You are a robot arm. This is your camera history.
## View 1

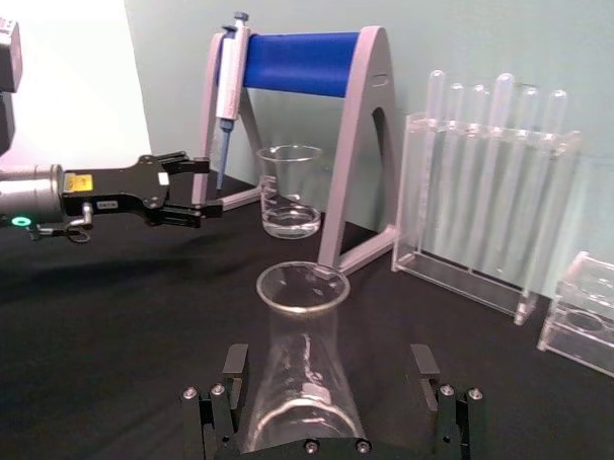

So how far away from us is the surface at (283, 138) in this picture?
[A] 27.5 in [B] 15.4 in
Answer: A
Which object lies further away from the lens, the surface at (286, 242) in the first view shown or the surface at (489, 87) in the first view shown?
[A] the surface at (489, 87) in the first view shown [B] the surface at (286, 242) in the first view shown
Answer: B
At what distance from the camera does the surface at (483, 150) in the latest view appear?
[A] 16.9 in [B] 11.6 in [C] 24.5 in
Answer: A
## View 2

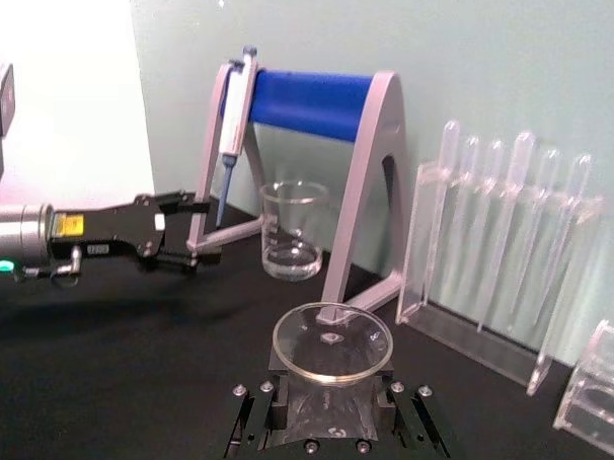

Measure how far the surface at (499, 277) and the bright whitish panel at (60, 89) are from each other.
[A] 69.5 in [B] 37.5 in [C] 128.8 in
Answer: B
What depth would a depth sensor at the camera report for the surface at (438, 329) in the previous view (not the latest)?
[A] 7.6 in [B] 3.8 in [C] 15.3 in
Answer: C
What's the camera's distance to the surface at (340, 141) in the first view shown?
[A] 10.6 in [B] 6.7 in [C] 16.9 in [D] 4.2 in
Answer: C
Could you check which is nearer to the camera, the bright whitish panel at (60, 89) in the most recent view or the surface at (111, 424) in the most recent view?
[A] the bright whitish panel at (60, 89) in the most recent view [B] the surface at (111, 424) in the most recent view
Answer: B
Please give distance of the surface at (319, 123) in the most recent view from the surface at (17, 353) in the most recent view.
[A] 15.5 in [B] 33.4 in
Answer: A
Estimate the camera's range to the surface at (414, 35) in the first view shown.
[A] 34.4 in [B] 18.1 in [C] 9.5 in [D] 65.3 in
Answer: B
